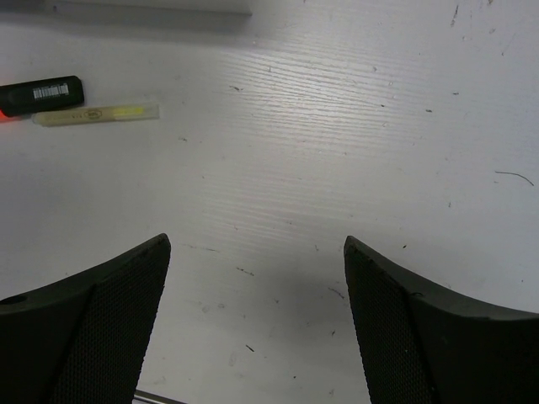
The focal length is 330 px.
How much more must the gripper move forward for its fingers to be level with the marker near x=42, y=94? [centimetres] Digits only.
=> 17.2
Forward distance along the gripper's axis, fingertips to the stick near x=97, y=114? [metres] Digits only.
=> 0.156
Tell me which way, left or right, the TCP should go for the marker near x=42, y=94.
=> left
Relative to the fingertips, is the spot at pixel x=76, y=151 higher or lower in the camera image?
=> higher
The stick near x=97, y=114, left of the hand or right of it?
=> left
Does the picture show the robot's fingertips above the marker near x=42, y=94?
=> no
